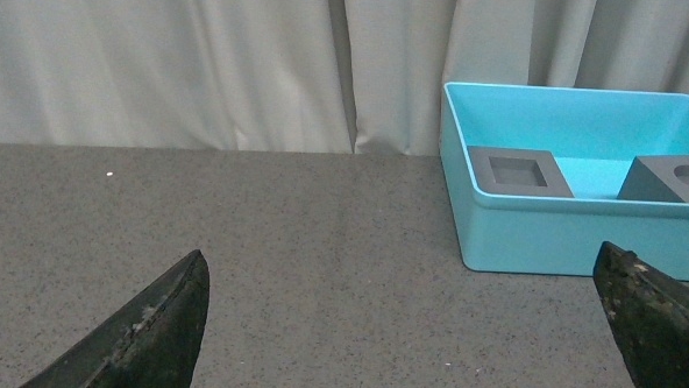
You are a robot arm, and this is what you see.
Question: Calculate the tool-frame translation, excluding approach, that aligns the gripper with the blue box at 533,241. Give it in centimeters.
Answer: 16 cm right, 20 cm down

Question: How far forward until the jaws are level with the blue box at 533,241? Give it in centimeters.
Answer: approx. 26 cm

